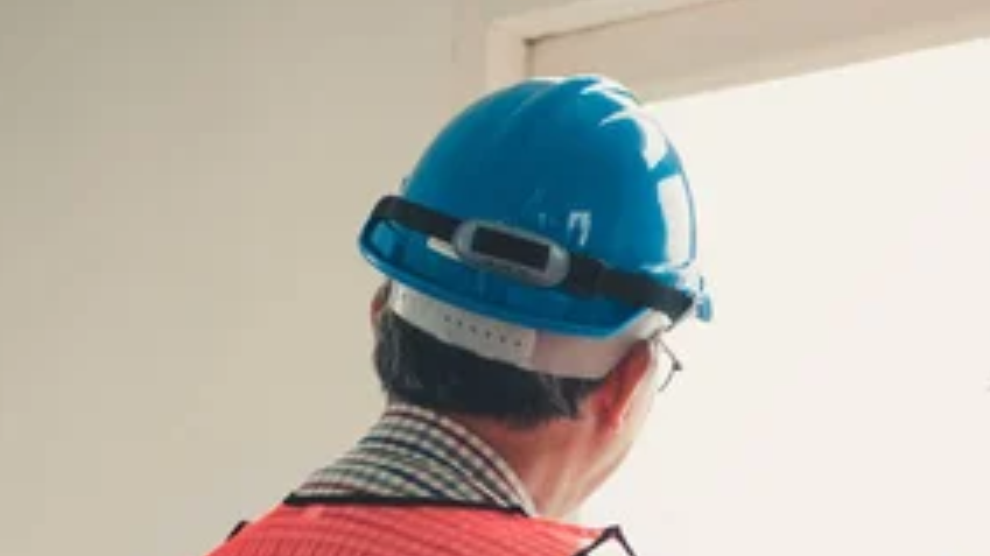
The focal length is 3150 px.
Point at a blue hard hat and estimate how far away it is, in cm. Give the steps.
Position in the image: (547, 215)
Opposite edges: (376, 208), (690, 218)
Size in the image = √((690 - 376)² + (218 - 208)²) = 314 px
Physical size ≈ 25.1 cm
Depth = focal length · physical size / size in the image = 3150 · 25.1 / 314 = 251.8 cm
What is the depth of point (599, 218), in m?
2.510
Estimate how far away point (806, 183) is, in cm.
372.5
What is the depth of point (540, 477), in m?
2.495
